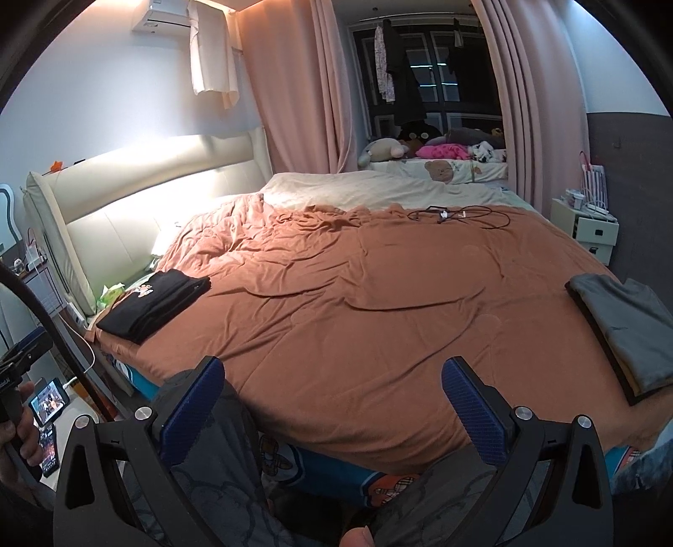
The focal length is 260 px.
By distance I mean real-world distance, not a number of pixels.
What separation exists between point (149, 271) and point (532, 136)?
2.349 meters

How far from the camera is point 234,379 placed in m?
0.355

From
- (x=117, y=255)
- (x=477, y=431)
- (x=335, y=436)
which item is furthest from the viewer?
(x=117, y=255)

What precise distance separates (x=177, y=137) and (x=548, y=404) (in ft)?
6.748

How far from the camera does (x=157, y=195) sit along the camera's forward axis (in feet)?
4.047

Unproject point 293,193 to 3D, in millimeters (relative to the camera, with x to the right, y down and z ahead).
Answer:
(-226, -527, 1427)

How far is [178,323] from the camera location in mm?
523

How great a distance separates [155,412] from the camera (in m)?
0.064

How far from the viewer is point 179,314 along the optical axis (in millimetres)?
567

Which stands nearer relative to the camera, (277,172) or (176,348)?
(176,348)

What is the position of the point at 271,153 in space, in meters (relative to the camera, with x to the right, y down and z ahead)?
(-0.492, -1.054, 1.875)

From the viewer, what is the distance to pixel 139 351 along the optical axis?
17.63 inches

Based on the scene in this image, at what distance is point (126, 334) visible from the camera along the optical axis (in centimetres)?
47.0

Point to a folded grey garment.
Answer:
[623, 324]

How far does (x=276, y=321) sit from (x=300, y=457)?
0.798 ft

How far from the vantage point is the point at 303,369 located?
1.149 ft

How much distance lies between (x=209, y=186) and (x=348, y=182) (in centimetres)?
95.5

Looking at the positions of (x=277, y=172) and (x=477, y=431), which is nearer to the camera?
(x=477, y=431)
